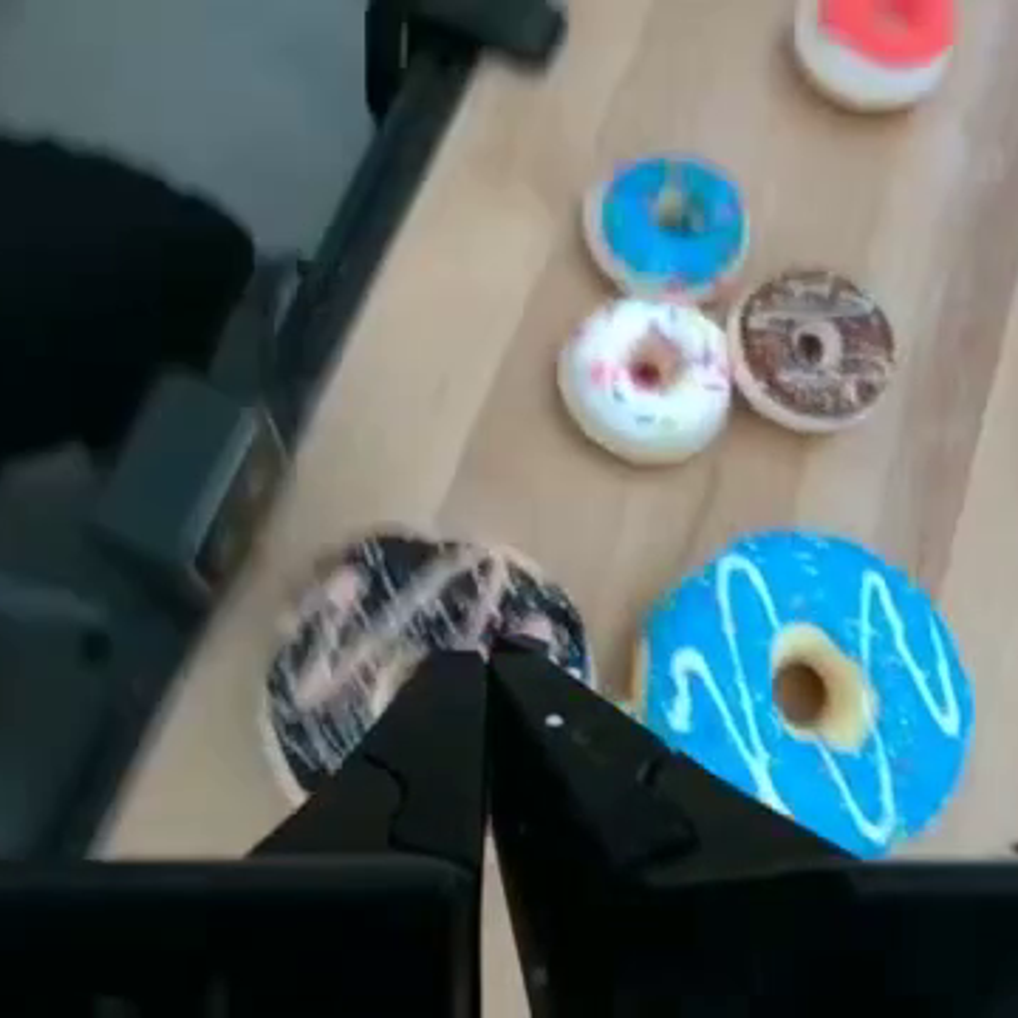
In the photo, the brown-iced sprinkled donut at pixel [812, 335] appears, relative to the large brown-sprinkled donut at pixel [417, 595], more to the right.
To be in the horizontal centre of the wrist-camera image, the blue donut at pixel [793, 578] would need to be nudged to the left.
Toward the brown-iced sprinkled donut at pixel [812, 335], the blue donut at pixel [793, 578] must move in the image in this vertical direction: up.
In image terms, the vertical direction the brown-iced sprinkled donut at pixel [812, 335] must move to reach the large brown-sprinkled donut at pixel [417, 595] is down.
